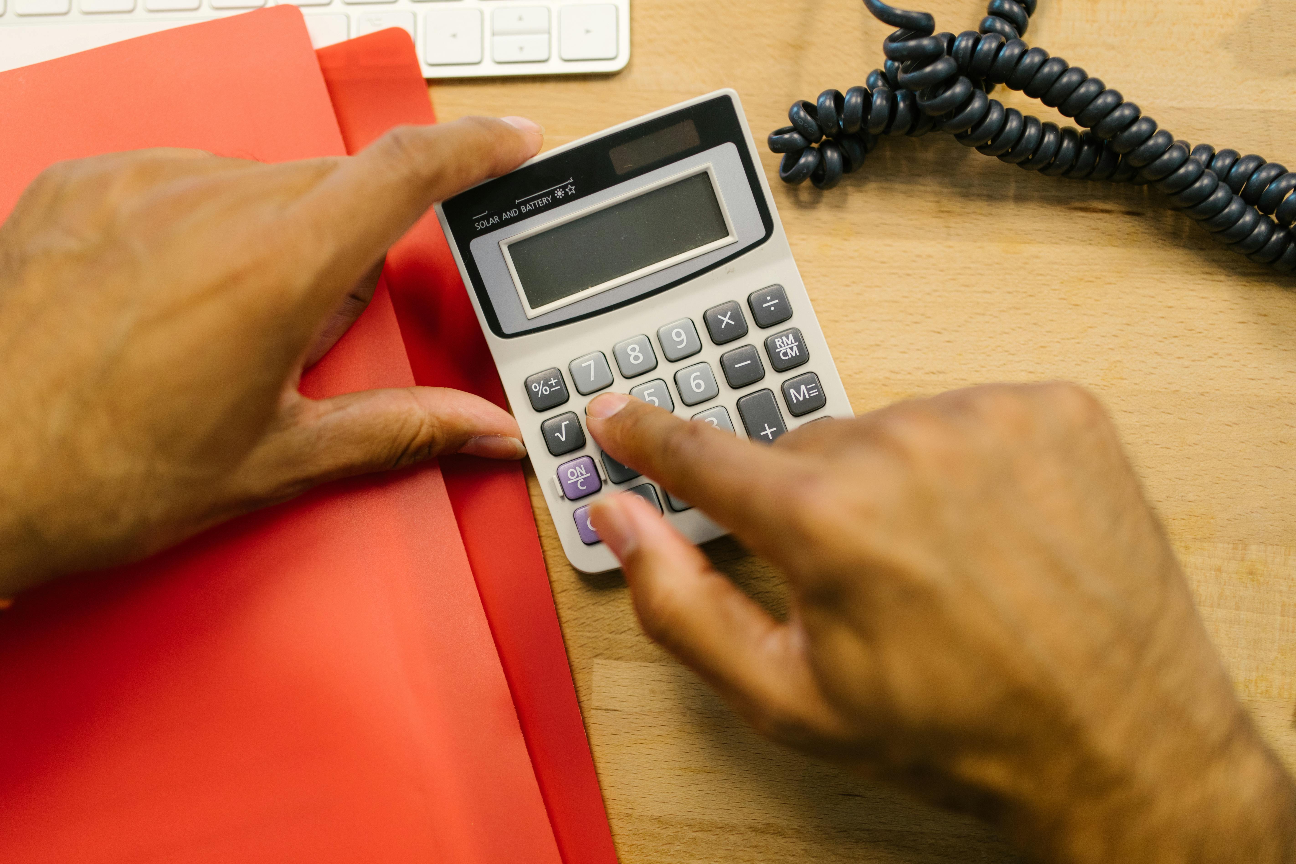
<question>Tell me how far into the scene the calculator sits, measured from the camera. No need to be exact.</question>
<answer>250 millimetres</answer>
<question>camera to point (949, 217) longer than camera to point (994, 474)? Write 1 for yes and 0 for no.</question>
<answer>1</answer>
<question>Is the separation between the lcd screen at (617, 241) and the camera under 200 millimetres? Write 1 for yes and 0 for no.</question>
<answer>0</answer>
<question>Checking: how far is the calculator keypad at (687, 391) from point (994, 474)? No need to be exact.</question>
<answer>87 millimetres</answer>
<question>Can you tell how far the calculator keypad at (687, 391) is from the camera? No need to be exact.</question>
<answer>245 millimetres</answer>
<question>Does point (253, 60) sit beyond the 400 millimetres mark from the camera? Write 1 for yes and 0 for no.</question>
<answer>0</answer>
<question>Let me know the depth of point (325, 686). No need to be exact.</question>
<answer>248 millimetres</answer>
